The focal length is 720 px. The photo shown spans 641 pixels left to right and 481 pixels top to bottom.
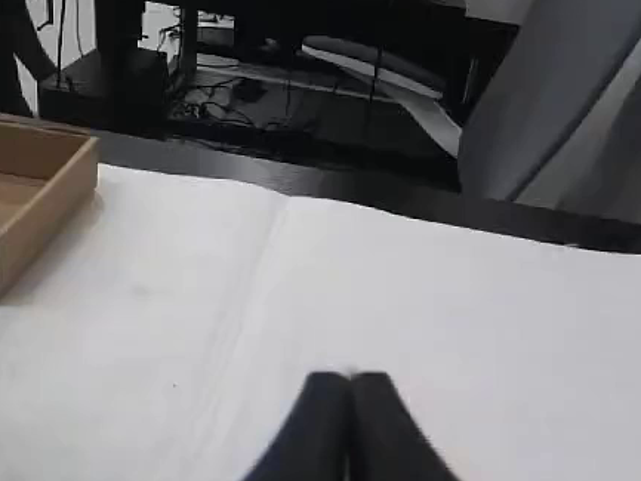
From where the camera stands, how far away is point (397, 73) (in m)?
1.242

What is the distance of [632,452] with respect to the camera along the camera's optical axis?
375mm

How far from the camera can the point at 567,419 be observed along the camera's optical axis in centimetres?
39.0

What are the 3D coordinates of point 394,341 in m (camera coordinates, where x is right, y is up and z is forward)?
(0.044, -0.060, 0.428)

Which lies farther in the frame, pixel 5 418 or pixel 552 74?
pixel 552 74

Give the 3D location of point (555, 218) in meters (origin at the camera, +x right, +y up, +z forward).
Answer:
(0.201, 0.019, 0.611)

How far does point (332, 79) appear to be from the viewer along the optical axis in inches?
115.26

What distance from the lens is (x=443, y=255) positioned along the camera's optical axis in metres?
0.523

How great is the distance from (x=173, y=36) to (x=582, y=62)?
6.103ft

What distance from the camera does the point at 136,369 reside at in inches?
14.86

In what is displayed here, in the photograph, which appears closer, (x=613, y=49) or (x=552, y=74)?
(x=613, y=49)

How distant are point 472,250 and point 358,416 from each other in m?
0.447

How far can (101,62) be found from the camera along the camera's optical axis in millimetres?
1882

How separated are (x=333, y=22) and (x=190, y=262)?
0.928m

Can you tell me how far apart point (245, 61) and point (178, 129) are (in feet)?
2.298

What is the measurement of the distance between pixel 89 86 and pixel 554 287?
4.828ft

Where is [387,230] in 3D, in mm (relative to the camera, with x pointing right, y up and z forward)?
(50, 8, 544)

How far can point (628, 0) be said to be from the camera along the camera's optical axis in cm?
73.1

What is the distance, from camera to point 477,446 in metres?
0.363

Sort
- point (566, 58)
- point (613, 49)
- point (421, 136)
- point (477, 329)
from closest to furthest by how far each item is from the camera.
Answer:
point (477, 329) < point (613, 49) < point (566, 58) < point (421, 136)

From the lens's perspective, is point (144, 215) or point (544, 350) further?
point (144, 215)

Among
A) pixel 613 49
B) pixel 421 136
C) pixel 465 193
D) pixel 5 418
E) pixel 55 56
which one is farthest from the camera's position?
pixel 421 136

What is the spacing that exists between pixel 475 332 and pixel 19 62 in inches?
60.18
